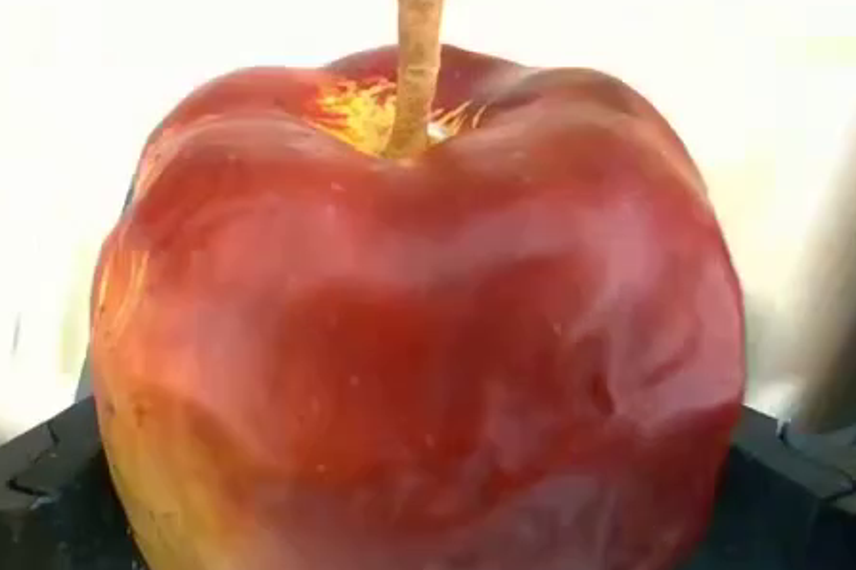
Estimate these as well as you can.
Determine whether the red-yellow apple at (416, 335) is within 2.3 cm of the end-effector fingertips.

No.

